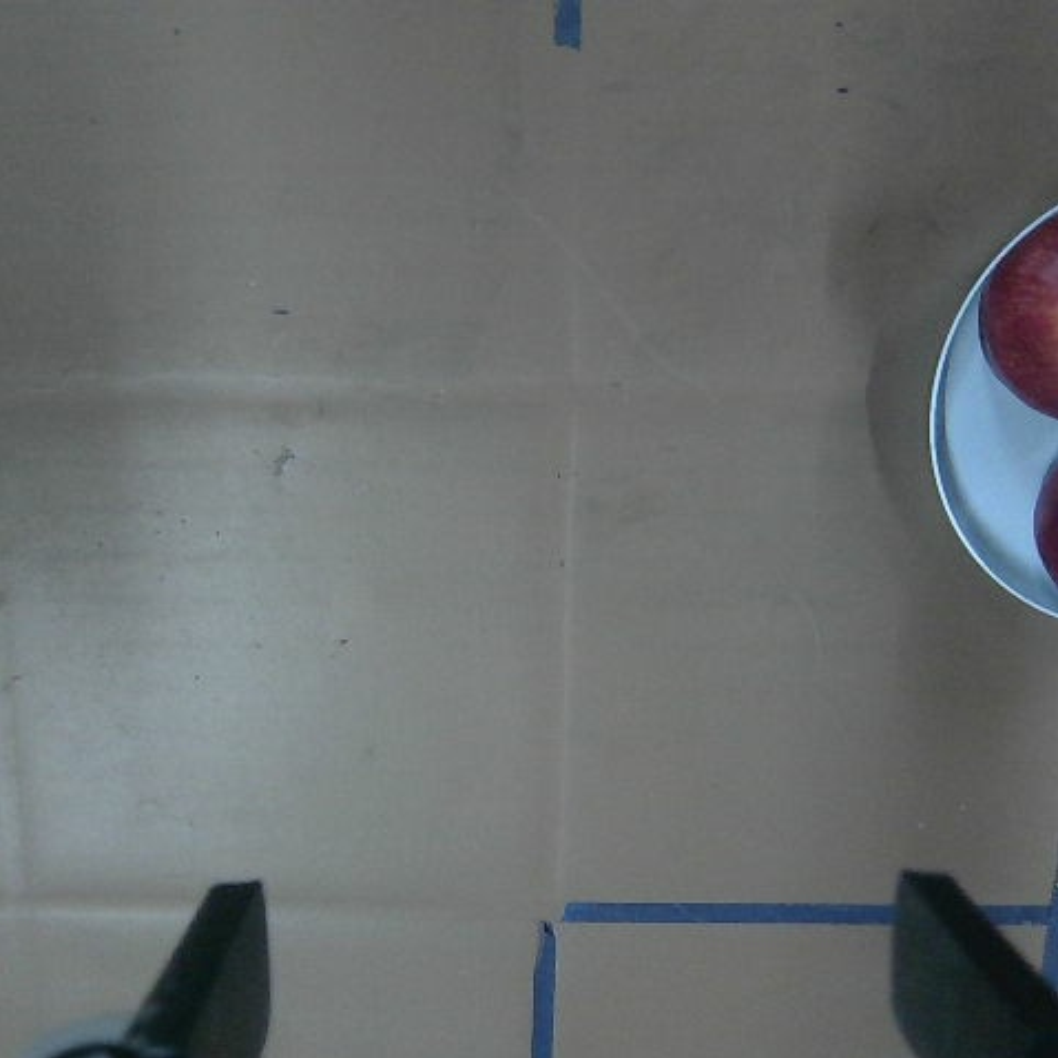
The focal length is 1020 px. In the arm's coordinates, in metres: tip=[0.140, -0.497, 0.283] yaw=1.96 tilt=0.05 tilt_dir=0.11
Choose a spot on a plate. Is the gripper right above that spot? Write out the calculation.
Plate: pixel (997, 448)
Going straight down, the gripper lands at: (537, 577)
Error right in the picture ≈ 0.186 m
Error up in the picture ≈ 0.053 m
Picture right, in the arm's axes = (cos(yaw), sin(yaw)) = (cos(1.96), sin(1.96)) = (-0.379, 0.925)
Picture up, in the arm's axes = (-sin(yaw), cos(yaw)) = (-0.925, -0.379)
Move = error right × picture right + error up × picture up = 0.186 × (-0.379, 0.925) + 0.053 × (-0.925, -0.379) = (-0.120, 0.152) m
Goal = tip + move = (0.140, -0.497) + (-0.120, 0.152) = (0.020, -0.345) m
Length of the move = √((-0.120)² + 0.152²) = 0.194 m
Lined up (within 0.02 m)? 0.194 ≥ 0.02, so no
